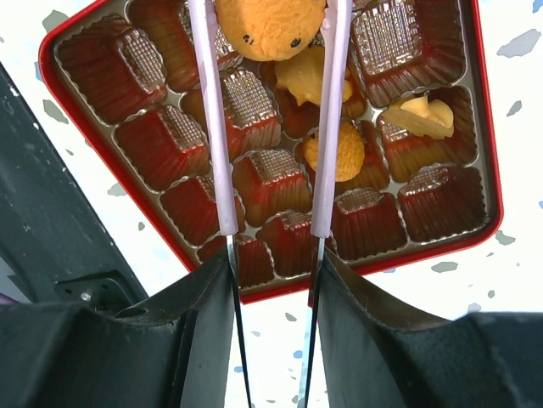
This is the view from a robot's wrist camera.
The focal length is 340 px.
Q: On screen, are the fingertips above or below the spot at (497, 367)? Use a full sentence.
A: The fingertips appear above the spot at (497, 367) in the picture.
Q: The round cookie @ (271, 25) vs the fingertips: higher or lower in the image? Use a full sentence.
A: In the image, the round cookie @ (271, 25) appears higher than the fingertips.
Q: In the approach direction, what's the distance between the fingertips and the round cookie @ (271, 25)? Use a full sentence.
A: The forward offset of the round cookie @ (271, 25) from the gripper's fingertips along the tool axis is 5.7 cm.
